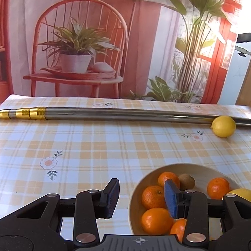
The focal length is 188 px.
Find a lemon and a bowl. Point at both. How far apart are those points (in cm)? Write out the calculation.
Lemon: pixel (224, 126), depth: about 41.8 cm
Bowl: pixel (134, 202), depth: about 23.3 cm
Difference in the image plane: about 23.5 cm
Depth difference = 41.8 - 23.3 = 18.5 cm
Total distance = sqrt(difference in the image plane^2 + depth difference^2) = sqrt(23.5^2 + 18.5^2) = 29.9 cm
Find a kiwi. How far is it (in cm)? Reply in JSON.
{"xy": [186, 181], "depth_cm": 27.6}
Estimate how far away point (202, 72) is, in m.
0.81
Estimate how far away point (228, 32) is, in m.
0.70
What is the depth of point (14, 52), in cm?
62.5
